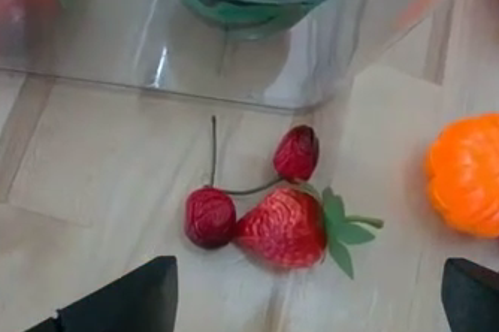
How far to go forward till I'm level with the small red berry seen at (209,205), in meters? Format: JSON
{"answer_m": 0.07}
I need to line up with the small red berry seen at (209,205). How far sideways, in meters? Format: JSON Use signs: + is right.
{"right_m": -0.03}
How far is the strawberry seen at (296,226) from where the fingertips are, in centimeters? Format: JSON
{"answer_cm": 6}
